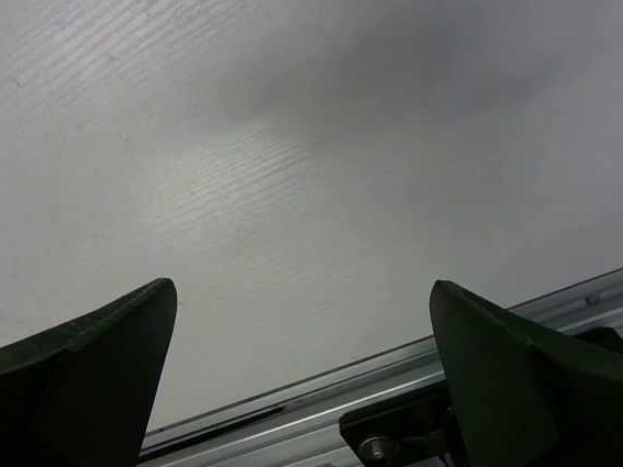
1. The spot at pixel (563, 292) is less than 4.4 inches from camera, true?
nope
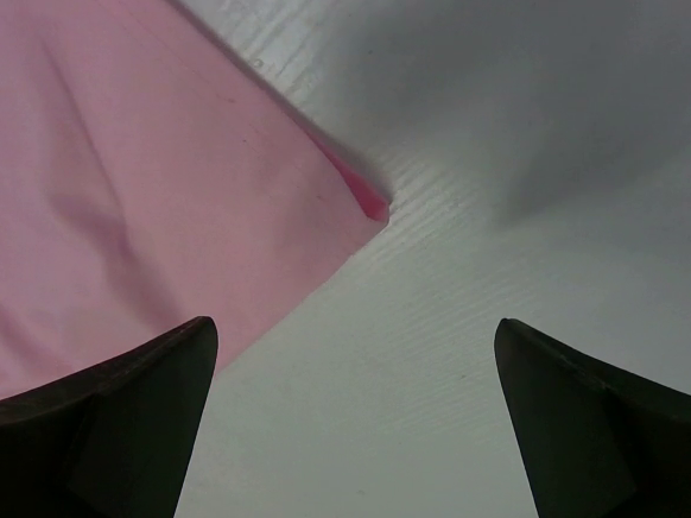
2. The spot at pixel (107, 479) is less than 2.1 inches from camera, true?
nope
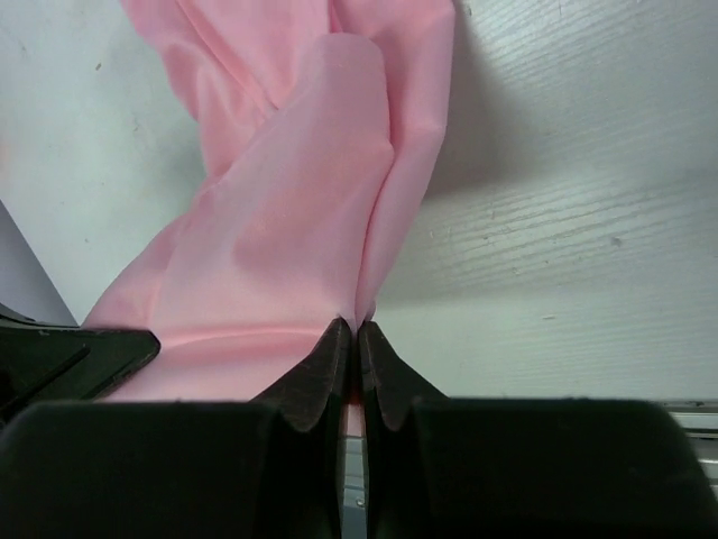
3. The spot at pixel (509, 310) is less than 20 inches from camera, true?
yep
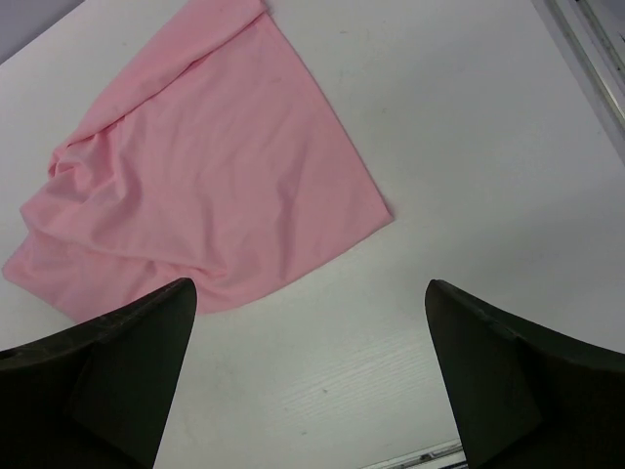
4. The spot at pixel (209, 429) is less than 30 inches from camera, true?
yep
